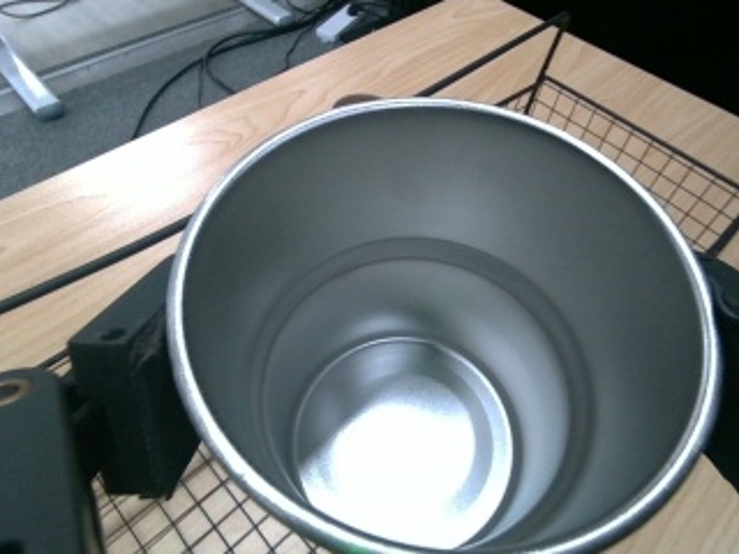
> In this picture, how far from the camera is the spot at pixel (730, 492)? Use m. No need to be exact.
0.23 m
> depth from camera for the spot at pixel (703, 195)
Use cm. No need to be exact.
36 cm
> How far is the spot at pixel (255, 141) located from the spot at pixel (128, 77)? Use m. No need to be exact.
1.42 m
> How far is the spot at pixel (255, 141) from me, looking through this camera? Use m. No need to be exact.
0.38 m
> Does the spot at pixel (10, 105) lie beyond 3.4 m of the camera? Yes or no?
no
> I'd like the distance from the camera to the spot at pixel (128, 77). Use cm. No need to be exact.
155 cm
